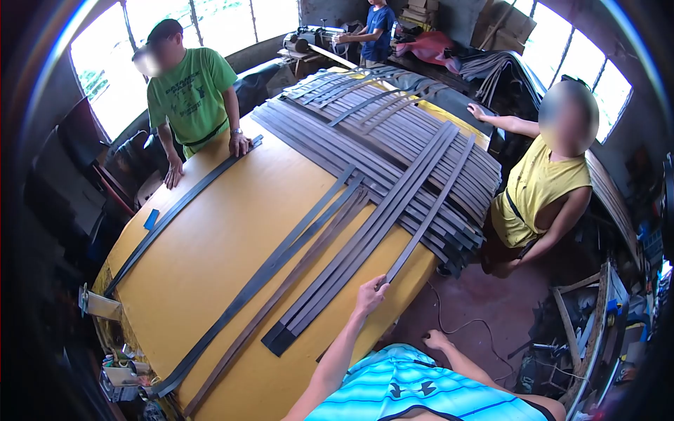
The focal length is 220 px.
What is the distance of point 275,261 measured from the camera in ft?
2.211

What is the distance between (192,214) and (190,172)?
0.870ft

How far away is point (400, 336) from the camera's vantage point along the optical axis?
114.9 cm

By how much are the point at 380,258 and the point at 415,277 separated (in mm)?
132

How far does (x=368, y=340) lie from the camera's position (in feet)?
1.853

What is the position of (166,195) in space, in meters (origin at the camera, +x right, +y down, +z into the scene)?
(-0.888, -0.077, 0.769)

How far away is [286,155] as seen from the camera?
891 mm

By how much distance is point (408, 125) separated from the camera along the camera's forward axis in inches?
36.31

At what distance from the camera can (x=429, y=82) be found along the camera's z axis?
1.175 m

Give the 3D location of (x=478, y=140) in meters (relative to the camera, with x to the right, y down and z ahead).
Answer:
(0.712, -0.386, 0.984)

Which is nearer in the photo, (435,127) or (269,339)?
(269,339)

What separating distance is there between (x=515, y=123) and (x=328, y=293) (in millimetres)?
1106

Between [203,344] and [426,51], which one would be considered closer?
[203,344]

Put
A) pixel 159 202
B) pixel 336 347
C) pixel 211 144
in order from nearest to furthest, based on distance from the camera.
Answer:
pixel 336 347 < pixel 159 202 < pixel 211 144

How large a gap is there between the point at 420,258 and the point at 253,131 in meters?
0.967

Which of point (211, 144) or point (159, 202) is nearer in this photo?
point (159, 202)

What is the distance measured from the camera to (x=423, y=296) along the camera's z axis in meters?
1.340

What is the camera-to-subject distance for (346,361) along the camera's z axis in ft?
1.372

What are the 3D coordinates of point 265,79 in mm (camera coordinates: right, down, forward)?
(-694, -1100, 1454)

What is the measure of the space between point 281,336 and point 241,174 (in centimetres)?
66.7

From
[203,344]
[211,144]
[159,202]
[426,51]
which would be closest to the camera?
[203,344]

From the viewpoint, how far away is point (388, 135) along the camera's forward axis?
0.905 m

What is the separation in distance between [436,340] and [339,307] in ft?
1.114
